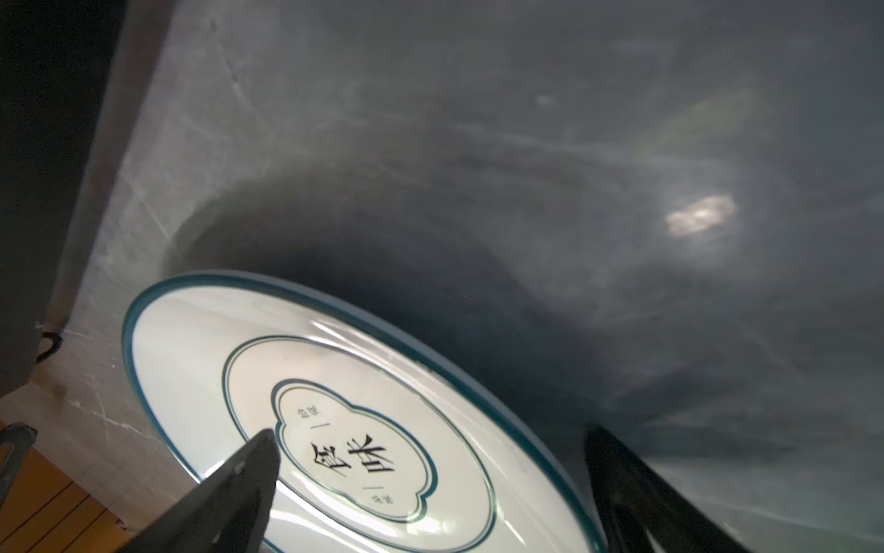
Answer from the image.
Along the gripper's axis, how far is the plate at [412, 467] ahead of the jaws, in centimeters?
Close to 1.7 centimeters.
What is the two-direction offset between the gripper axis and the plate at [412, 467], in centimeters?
Go 0.6 centimeters to the left and 3.7 centimeters down.
